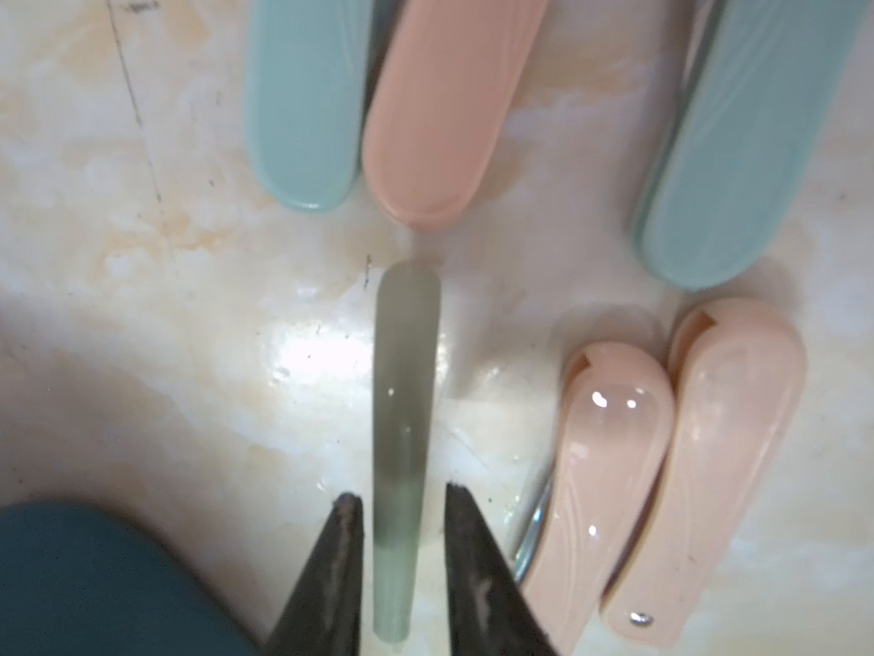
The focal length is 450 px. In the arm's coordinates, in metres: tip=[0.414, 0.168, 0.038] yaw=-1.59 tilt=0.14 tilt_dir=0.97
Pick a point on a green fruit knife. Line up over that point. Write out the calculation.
Green fruit knife: at (404, 392)
Going straight down, the gripper lands at: (415, 472)
Gap right in the image ≈ -0.002 m
Gap up in the image ≈ 0.019 m
Image right, in the arm's axes = (cos(yaw), sin(yaw)) = (cos(-1.59), sin(-1.59)) = (-0.019, -1.000)
Image up, in the arm's axes = (-sin(yaw), cos(yaw)) = (1.000, -0.019)
Move = gap right · image right + gap up · image up = -0.002 · (-0.019, -1.000) + 0.019 · (1.000, -0.019) = (0.019, 0.002) m
Goal = tip + move = (0.414, 0.168) + (0.019, 0.002) = (0.433, 0.170) m
Length of the move = √(0.019² + 0.002²) = 0.019 m
Lined up already (within 0.02 m)? 0.019 < 0.02, so yes
